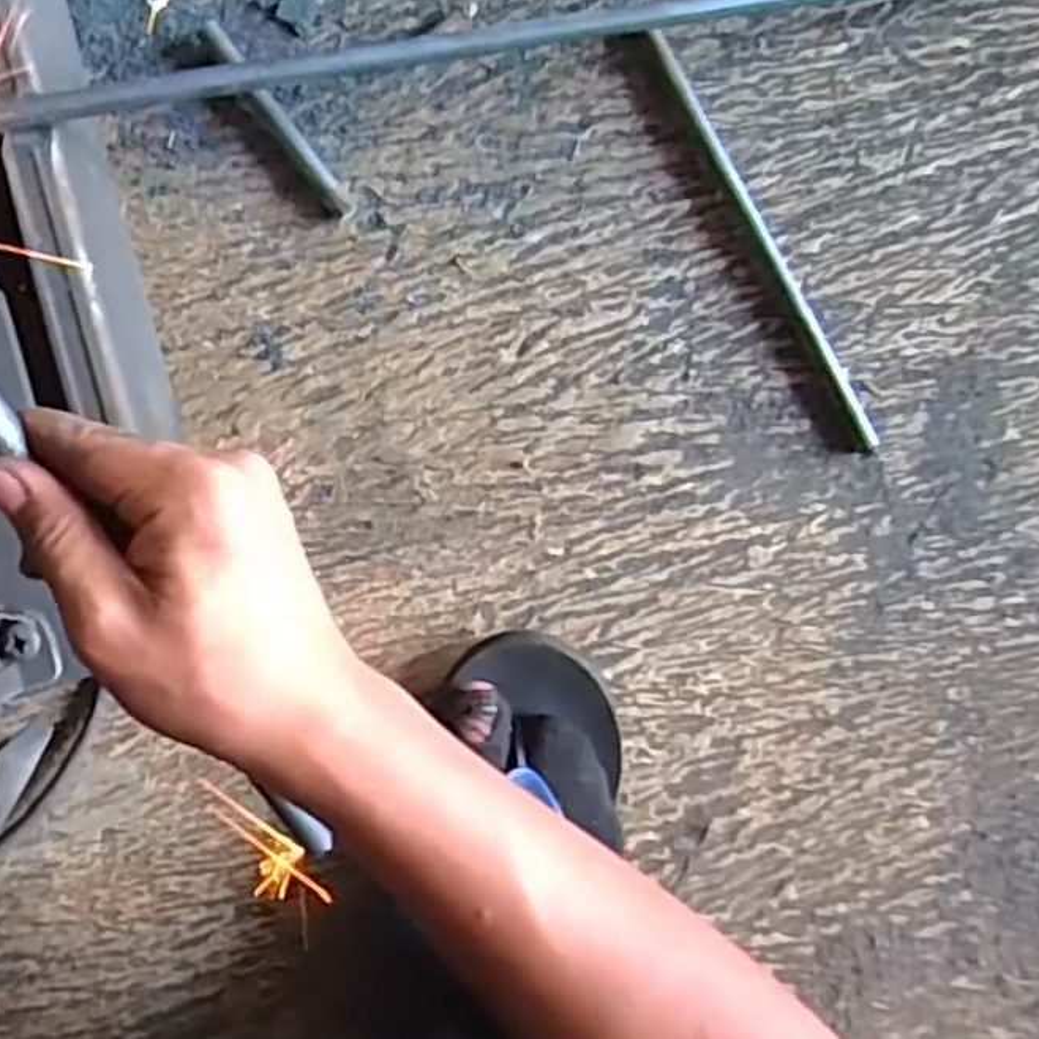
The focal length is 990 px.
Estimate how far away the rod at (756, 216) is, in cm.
51.3
